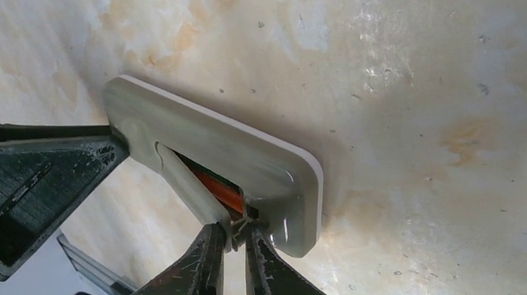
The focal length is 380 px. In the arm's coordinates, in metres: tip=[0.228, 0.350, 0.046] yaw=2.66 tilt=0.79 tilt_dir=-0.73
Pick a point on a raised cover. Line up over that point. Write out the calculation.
Raised cover: at (178, 171)
Spot straight below the gripper: (233, 230)
Error right in the image ≈ -0.040 m
Error up in the image ≈ 0.004 m
Image right, in the arm's axes = (cos(yaw), sin(yaw)) = (cos(2.66), sin(2.66)) = (-0.886, 0.463)
Image up, in the arm's axes = (-sin(yaw), cos(yaw)) = (-0.463, -0.886)
Move = error right × image right + error up × image up = -0.040 × (-0.886, 0.463) + 0.004 × (-0.463, -0.886) = (0.034, -0.022) m
New position = tip + move = (0.228, 0.350) + (0.034, -0.022) = (0.262, 0.328) m
Length of the move = √(0.034² + (-0.022)²) = 0.040 m
Lined up already (within 0.02 m)? 0.040 ≥ 0.02, so no
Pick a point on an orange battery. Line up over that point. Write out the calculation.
Orange battery: at (218, 195)
Spot straight below the gripper: (233, 230)
Error right in the image ≈ -0.018 m
Error up in the image ≈ 0.002 m
Image right, in the arm's axes = (cos(yaw), sin(yaw)) = (cos(2.66), sin(2.66)) = (-0.886, 0.463)
Image up, in the arm's axes = (-sin(yaw), cos(yaw)) = (-0.463, -0.886)
Move = error right × image right + error up × image up = -0.018 × (-0.886, 0.463) + 0.002 × (-0.463, -0.886) = (0.015, -0.010) m
New position = tip + move = (0.228, 0.350) + (0.015, -0.010) = (0.243, 0.340) m
Length of the move = √(0.015² + (-0.010)²) = 0.018 m
Lined up already (within 0.02 m)? 0.018 < 0.02, so yes
